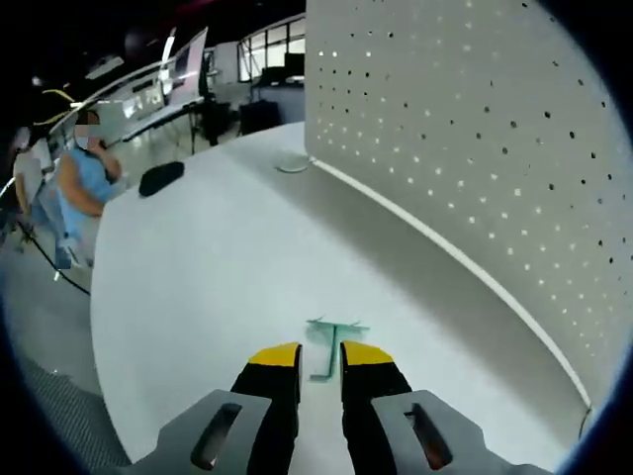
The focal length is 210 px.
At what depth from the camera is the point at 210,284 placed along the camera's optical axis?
167mm

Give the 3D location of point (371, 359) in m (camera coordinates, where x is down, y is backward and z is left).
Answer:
(0.051, -0.082, -0.023)

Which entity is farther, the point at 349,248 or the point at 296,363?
the point at 349,248

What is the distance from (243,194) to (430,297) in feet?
0.82

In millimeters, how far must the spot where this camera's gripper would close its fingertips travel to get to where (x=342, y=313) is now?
28

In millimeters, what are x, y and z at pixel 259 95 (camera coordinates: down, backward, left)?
(-1871, -2048, 759)

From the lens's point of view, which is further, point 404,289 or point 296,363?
point 404,289

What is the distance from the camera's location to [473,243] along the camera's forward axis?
0.565ft

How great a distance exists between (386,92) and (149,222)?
1.110 ft

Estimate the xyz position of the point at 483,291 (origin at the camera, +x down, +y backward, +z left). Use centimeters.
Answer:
(4.7, -16.4, -16.7)

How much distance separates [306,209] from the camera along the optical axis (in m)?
0.24

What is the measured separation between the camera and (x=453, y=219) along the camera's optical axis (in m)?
0.18

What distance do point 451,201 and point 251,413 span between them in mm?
219

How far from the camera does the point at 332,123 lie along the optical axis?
246 millimetres

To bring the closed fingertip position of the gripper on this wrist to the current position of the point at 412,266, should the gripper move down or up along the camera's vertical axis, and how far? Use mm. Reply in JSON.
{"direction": "up", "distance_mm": 35}

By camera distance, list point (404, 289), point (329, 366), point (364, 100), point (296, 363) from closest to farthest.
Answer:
point (296, 363), point (329, 366), point (404, 289), point (364, 100)

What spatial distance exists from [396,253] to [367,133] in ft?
0.46

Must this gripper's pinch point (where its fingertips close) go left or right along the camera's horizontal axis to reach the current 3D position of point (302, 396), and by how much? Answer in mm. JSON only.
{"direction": "left", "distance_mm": 23}

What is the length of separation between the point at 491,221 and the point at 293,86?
7.888 ft

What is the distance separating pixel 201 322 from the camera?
5.60 inches

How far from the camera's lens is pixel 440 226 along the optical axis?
0.20 m

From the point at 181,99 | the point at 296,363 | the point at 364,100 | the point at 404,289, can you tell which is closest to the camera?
the point at 296,363

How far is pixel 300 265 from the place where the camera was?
186 millimetres

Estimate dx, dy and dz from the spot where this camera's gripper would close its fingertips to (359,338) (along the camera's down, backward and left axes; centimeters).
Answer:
(1.3, -1.3, -1.7)

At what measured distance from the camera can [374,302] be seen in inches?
6.36

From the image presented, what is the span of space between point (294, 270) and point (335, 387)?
0.10 m
